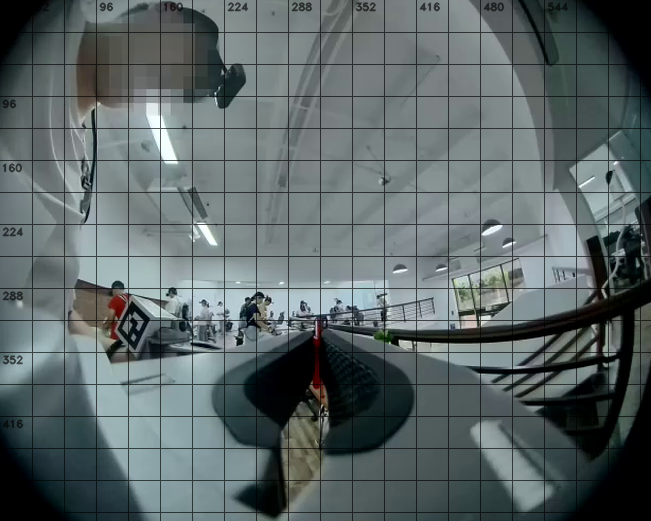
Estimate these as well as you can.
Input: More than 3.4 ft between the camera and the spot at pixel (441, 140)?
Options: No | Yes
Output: Yes
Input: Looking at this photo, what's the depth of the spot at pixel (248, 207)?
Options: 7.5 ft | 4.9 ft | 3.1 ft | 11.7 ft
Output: 11.7 ft
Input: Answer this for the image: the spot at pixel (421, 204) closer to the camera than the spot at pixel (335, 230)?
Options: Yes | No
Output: Yes
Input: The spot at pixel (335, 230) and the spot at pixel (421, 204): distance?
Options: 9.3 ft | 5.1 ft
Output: 9.3 ft
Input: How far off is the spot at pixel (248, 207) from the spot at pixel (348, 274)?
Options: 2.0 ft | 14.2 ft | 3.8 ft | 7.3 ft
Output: 14.2 ft
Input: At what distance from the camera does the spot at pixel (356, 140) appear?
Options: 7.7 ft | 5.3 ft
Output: 7.7 ft
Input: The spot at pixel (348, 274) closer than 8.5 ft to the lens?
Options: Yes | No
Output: No
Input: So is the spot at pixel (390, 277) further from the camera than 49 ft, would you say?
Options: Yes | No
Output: No
